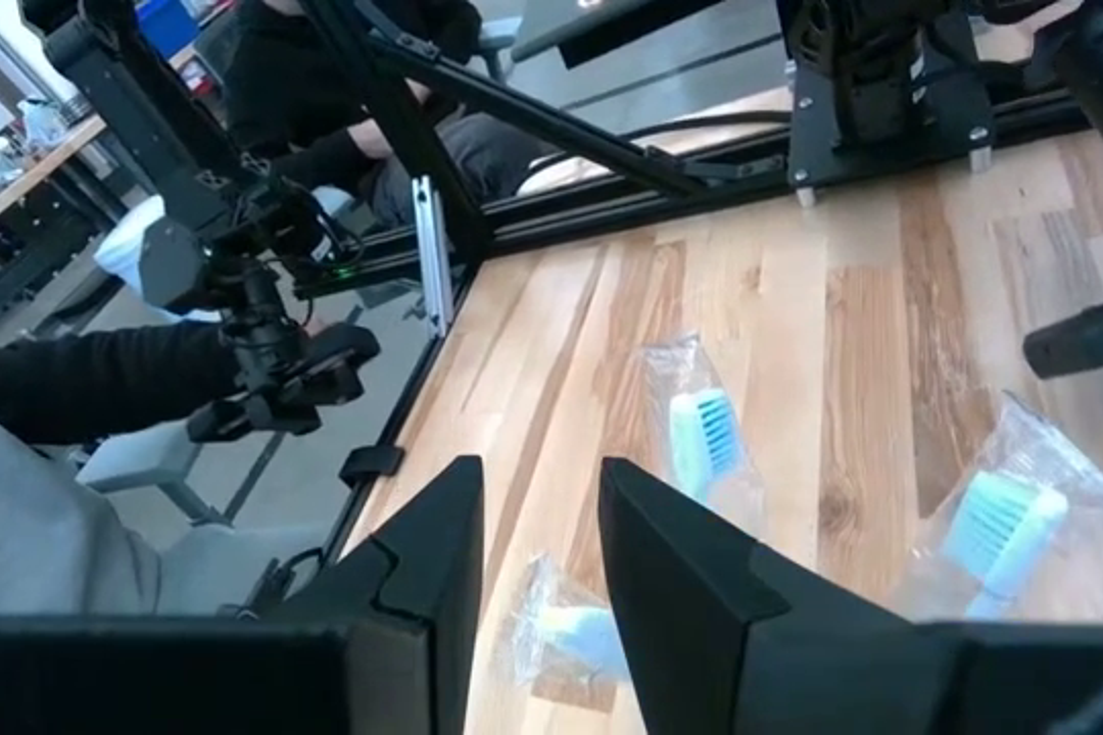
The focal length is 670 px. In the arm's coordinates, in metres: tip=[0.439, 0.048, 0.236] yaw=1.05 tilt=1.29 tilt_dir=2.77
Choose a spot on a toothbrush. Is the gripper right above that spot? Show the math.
Toothbrush: pixel (1012, 513)
Going straight down, the gripper lands: below the image
Offset right in the image ≈ 0.076 m
Offset up in the image ≈ 0.010 m
Image right, in the arm's axes = (cos(yaw), sin(yaw)) = (cos(1.05), sin(1.05)) = (0.498, 0.867)
Image up, in the arm's axes = (-sin(yaw), cos(yaw)) = (-0.867, 0.498)
Move = offset right × image right + offset up × image up = 0.076 × (0.498, 0.867) + 0.010 × (-0.867, 0.498) = (0.029, 0.071) m
Target = tip + move = (0.439, 0.048) + (0.029, 0.071) = (0.468, 0.119) m
Length of the move = √(0.029² + 0.071²) = 0.077 m
Lined up (within 0.02 m)? 0.077 ≥ 0.02, so no
